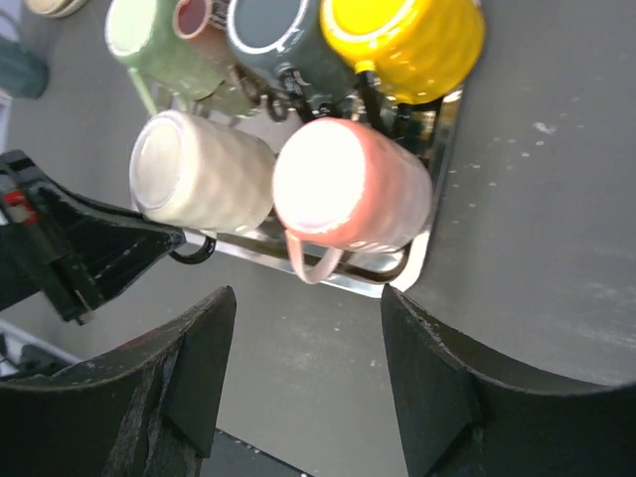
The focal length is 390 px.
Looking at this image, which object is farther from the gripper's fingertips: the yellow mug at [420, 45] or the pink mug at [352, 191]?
The yellow mug.
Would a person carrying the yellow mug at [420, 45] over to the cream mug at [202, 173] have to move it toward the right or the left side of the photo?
Left.
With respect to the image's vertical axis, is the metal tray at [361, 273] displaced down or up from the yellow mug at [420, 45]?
Down.
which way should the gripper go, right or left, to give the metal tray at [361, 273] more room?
Left.
